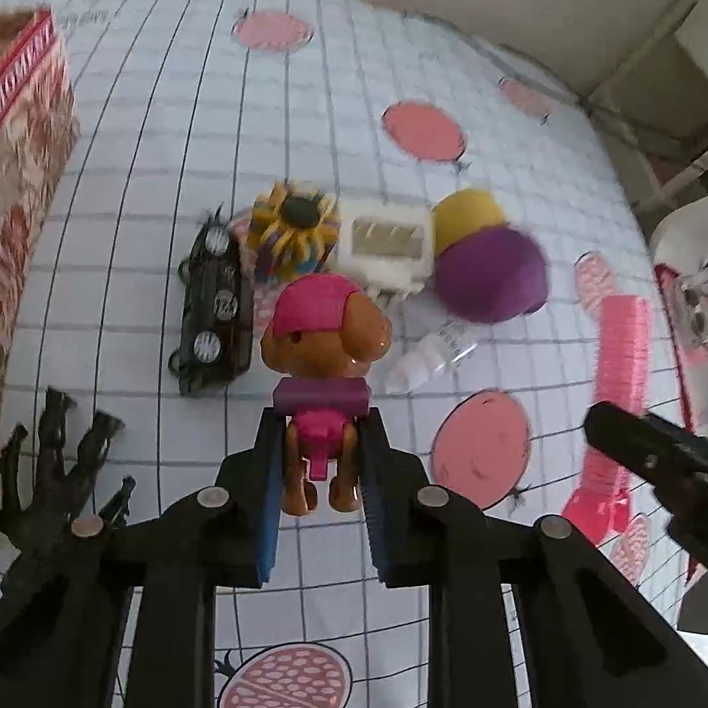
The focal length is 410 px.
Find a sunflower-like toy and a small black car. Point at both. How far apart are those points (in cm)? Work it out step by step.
Sunflower-like toy: pixel (293, 231), depth ~ 16.5 cm
Small black car: pixel (212, 355), depth ~ 14.6 cm
Gap across the image ~ 5.7 cm
Depth gap = 16.5 - 14.6 = 1.9 cm
Straight-line distance = sqrt(gap across the image**2 + depth gap**2) = sqrt(5.7**2 + 1.9**2) = 6.0 cm
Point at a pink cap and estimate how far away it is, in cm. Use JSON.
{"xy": [312, 303], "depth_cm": 11.3}
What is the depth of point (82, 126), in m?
0.20
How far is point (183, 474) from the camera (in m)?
0.16
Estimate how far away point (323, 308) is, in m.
0.11
